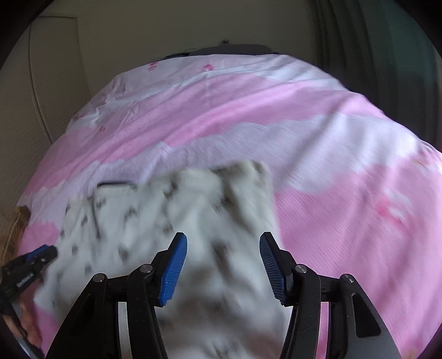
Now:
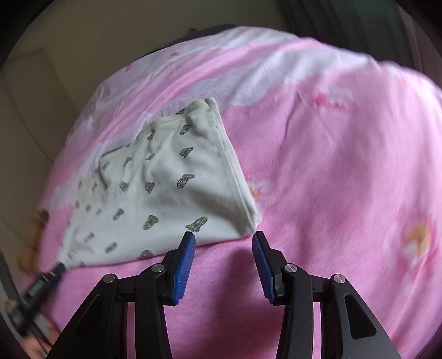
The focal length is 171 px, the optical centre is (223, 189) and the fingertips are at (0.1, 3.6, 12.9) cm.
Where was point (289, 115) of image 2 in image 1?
[355, 225]
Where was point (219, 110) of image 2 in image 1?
[272, 189]
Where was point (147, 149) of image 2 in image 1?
[162, 211]
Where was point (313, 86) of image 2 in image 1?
[380, 183]
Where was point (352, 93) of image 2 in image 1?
[412, 205]
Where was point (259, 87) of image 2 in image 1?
[324, 167]
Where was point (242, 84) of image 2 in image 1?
[304, 154]
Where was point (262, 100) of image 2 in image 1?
[328, 190]
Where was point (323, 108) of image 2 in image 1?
[387, 224]
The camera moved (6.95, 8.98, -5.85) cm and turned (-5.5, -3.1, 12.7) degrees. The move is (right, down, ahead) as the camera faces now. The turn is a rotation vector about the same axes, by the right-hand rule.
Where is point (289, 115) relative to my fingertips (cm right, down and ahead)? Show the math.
In image 1: (355, 225)
Lens distortion: too large to triangulate
Depth ≈ 19.3 cm
Right of the camera ≈ 8.4 cm
Down from the camera ≈ -9.6 cm
Offset = (right, down, depth) − fingertips = (8.4, -9.6, 19.3) − (0.1, 3.6, 12.9) = (8.3, -13.2, 6.4) cm
Would closing now pinch that exact spot? no
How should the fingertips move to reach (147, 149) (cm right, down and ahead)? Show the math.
In image 1: (162, 211)
Lens distortion: too large to triangulate
Depth ≈ 25.3 cm
Right of the camera ≈ -12.4 cm
Down from the camera ≈ -6.5 cm
Offset = (right, down, depth) − fingertips = (-12.4, -6.5, 25.3) − (0.1, 3.6, 12.9) = (-12.5, -10.1, 12.4) cm
Would closing now pinch that exact spot? no
